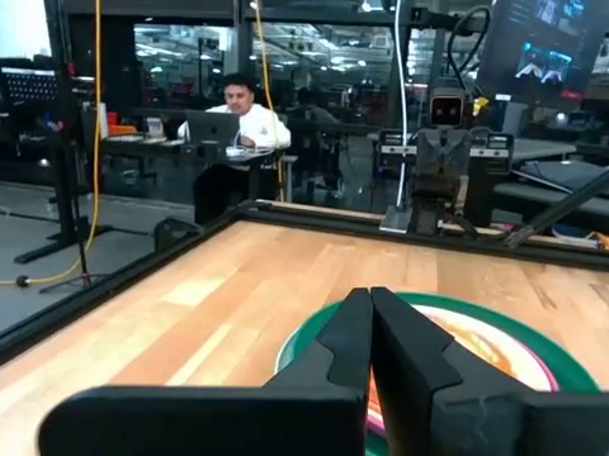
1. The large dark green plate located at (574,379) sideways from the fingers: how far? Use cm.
Right 20.4 centimetres
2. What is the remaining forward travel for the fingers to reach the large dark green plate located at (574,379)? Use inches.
7.7 inches
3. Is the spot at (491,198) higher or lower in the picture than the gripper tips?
Higher
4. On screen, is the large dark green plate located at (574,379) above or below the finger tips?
Below
